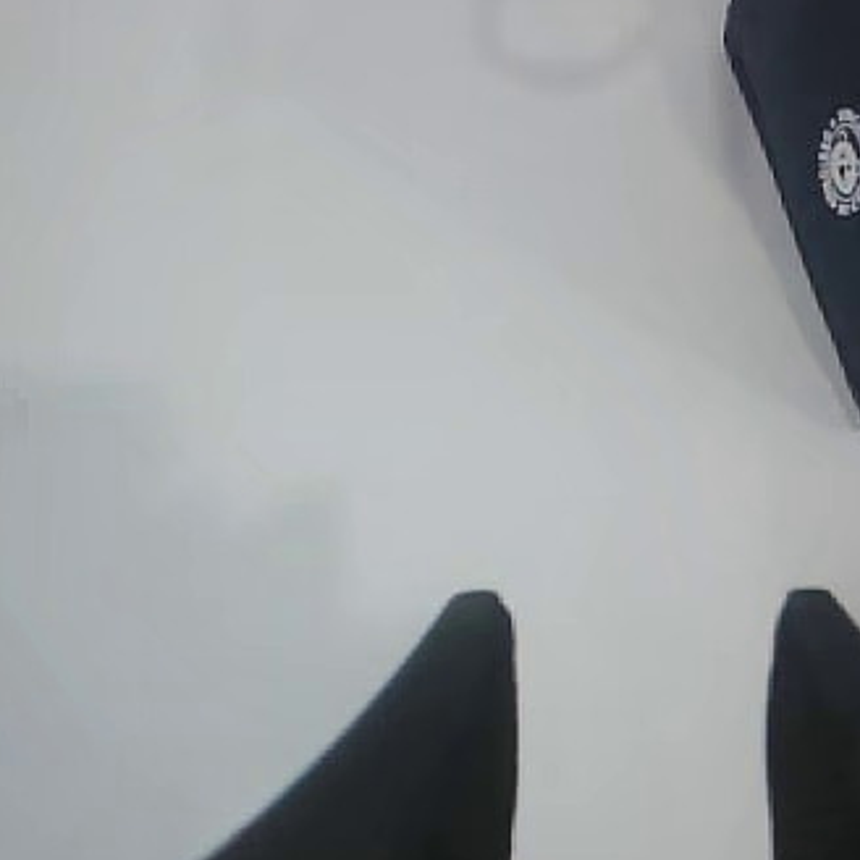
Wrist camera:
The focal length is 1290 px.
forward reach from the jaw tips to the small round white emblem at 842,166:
30 cm
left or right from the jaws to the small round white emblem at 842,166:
right
